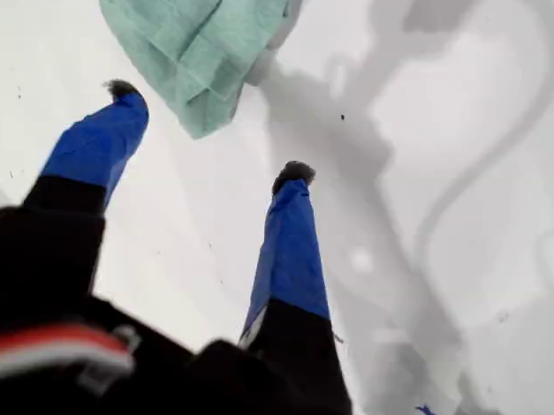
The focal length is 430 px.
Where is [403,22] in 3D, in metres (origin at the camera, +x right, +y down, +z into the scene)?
(0.062, -0.091, 0.216)

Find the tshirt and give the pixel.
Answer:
(203, 48)

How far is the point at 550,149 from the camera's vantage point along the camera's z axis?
0.20m

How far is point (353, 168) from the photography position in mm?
253

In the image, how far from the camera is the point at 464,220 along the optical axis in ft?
0.76

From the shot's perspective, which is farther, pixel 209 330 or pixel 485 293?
pixel 209 330

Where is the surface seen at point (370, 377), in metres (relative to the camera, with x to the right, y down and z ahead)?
(0.062, 0.113, 0.290)

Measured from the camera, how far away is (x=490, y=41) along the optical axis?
7.94 inches

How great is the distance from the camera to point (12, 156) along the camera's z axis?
1.330 feet

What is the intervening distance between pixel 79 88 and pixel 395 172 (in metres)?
0.25

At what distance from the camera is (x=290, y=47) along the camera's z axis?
24.6 cm

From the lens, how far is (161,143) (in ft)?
1.05

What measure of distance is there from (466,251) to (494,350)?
0.06 meters

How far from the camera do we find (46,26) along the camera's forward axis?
33.5 centimetres

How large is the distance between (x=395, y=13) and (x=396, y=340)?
0.620ft

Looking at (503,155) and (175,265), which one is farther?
(175,265)

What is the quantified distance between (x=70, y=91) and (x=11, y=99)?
78 millimetres
